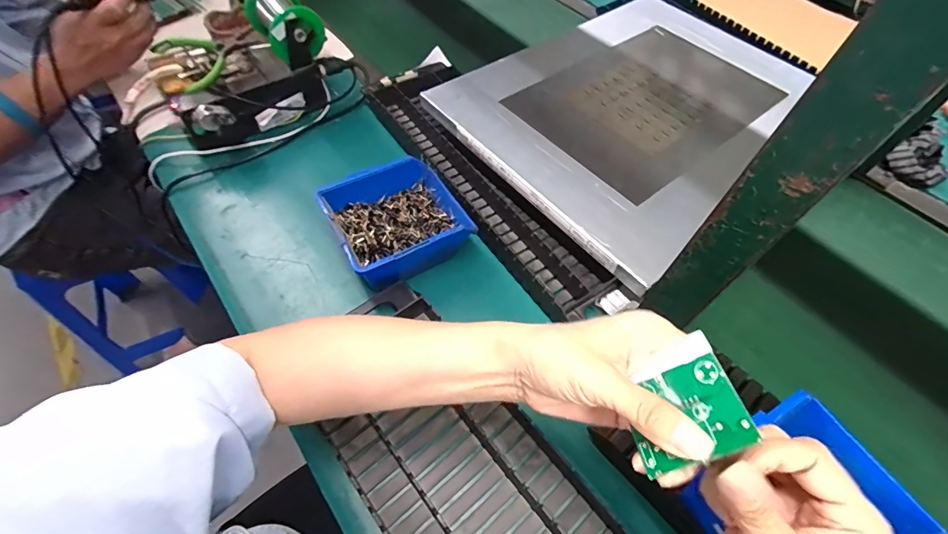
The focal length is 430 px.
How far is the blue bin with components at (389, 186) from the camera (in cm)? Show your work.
Opposite edges: (343, 252), (454, 196)
Physical size: about 12.9 cm
Size in the image = sqrt((454 - 343)^2 + (252 - 196)^2) = 124 px
Distance = focal length * physical size / size in the image = 430 * 12.9 / 124 = 44.7 cm
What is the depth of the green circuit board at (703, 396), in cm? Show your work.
Opposite edges: (665, 347), (721, 458)
Physical size: about 6.1 cm
Size in the image = sqrt((721 - 665)^2 + (458 - 347)^2) = 124 px
Distance = focal length * physical size / size in the image = 430 * 6.1 / 124 = 21.2 cm
